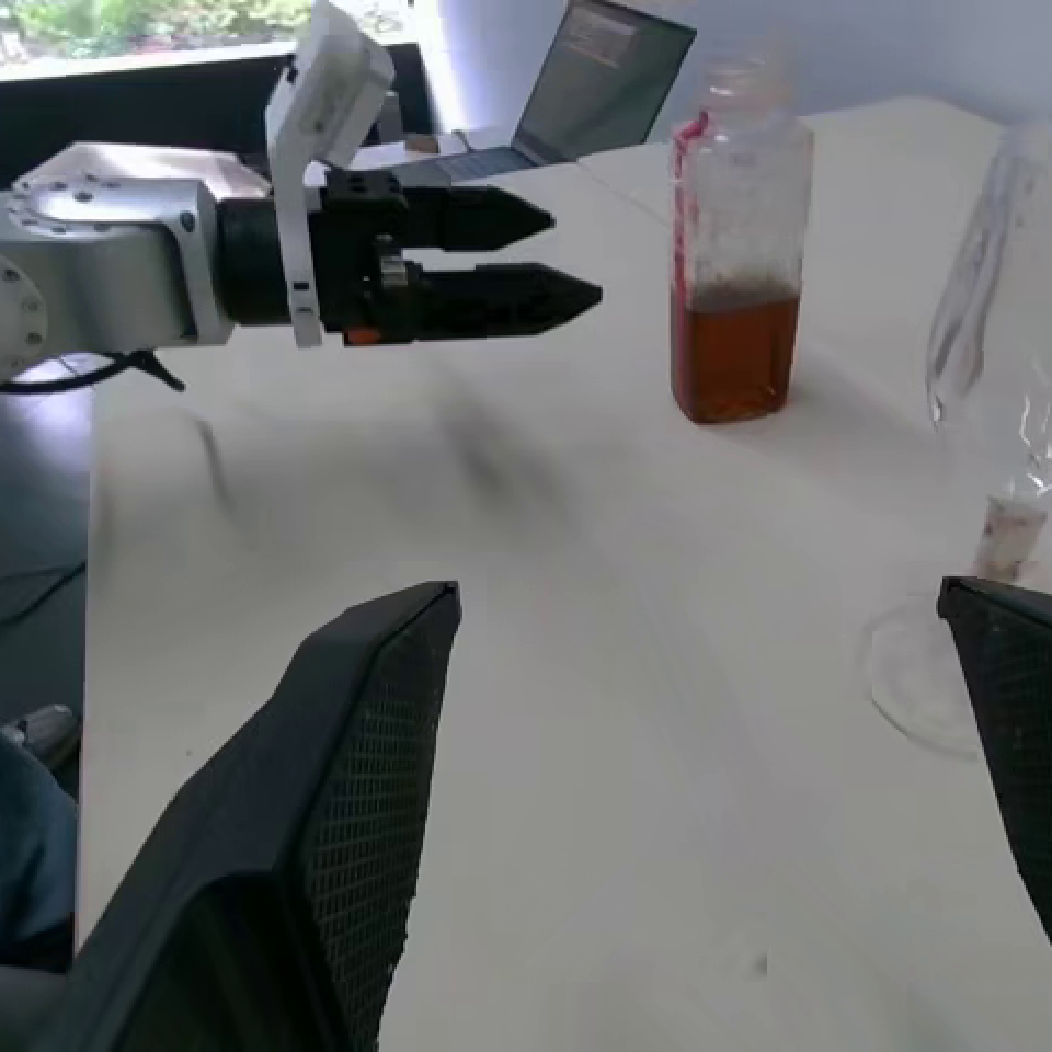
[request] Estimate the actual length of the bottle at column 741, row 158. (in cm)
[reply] Approximately 15.4 cm.
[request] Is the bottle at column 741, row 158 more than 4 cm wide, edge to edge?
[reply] Yes.
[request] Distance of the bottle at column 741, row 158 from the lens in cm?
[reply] Approximately 34.0 cm.
